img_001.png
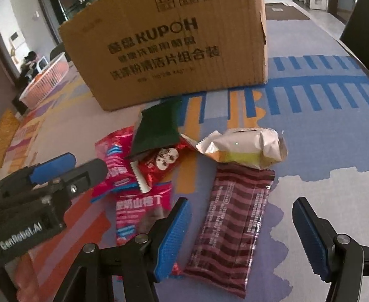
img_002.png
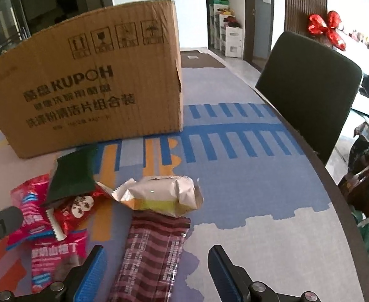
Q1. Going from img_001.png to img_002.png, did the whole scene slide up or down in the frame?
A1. down

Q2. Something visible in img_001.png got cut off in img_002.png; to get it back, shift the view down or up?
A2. down

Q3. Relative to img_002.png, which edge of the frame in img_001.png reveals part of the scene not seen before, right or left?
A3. left

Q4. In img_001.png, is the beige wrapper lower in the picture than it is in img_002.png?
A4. no

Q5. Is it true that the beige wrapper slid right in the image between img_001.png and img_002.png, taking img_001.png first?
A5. no

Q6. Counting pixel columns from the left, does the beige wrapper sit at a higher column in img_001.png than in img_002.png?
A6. yes

